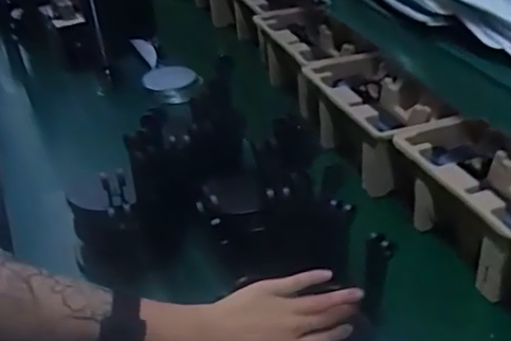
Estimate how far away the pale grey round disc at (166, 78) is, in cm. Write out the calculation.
Endpoints: (142, 81), (197, 74)
True size ≈ 9.4 cm
Size in the image = sqrt((197 - 142)^2 + (81 - 74)^2) = 55 px
Focal length ≈ 600 px
Distance from the camera = focal length * true size / size in the image = 600 * 9.4 / 55 = 102.5 cm
